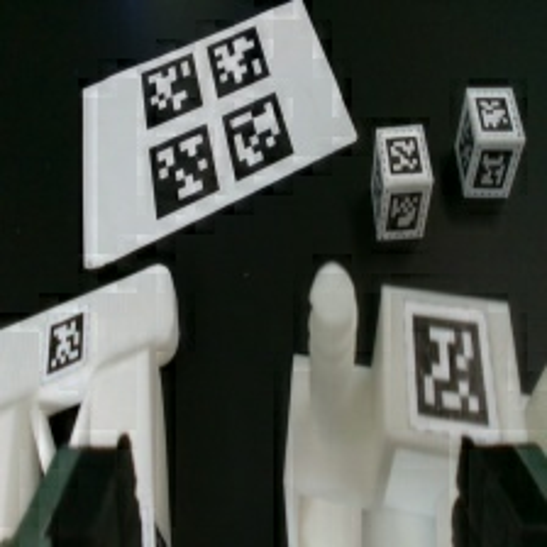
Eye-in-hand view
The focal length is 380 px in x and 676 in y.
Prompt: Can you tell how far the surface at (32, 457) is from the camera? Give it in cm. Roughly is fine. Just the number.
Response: 20

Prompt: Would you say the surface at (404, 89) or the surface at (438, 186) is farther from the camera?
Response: surface at (404, 89)

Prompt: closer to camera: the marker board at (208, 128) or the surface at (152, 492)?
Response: surface at (152, 492)

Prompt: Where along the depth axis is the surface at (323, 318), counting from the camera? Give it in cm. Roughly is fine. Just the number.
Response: 11

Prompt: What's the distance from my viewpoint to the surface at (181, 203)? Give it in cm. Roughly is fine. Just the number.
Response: 29

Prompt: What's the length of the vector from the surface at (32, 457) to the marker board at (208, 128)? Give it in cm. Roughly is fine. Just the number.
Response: 18

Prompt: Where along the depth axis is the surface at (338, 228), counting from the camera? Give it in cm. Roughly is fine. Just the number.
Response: 27

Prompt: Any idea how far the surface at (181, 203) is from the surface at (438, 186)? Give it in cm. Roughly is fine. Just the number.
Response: 19

